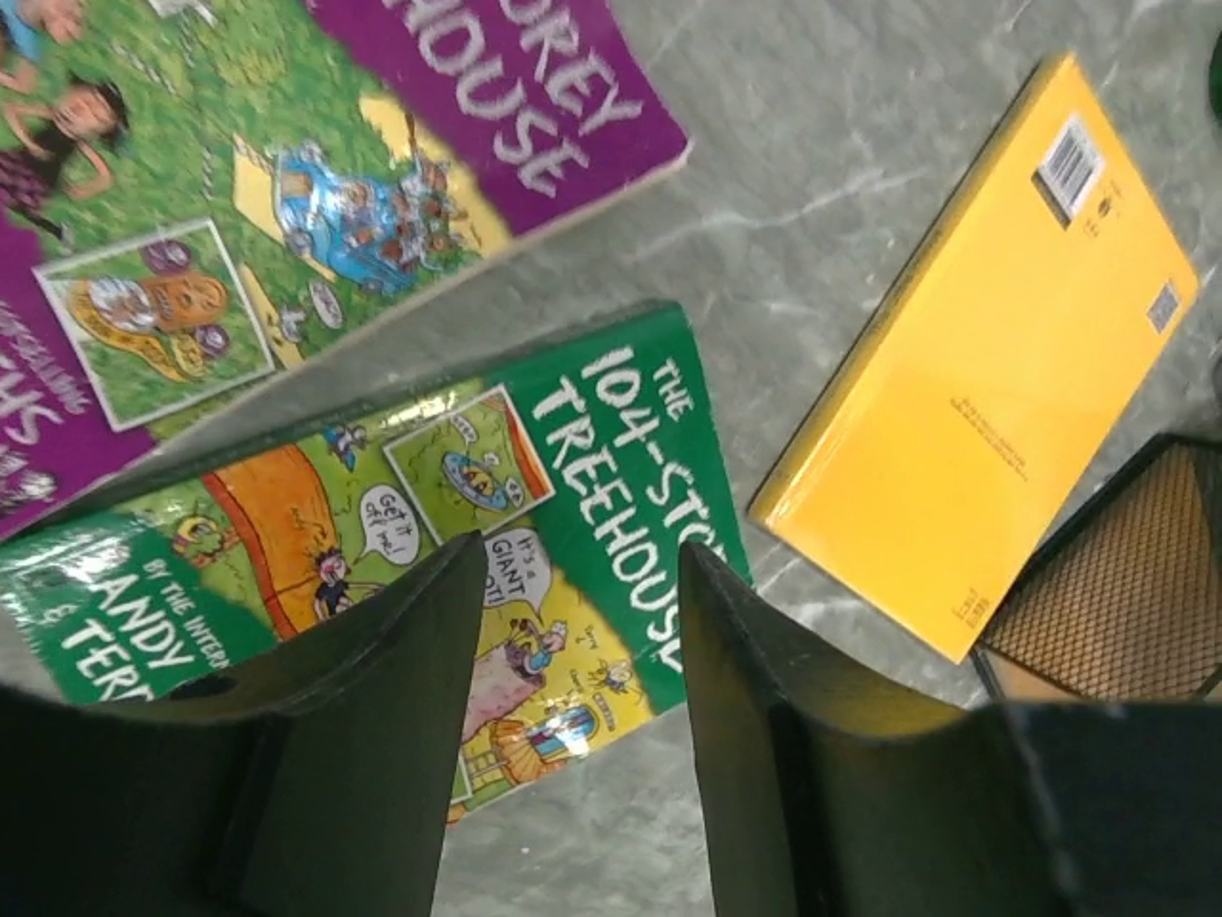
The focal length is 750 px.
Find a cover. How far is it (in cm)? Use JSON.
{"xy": [951, 434], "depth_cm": 30.7}
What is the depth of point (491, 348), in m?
0.235
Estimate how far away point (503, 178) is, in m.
0.188
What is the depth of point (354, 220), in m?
0.181
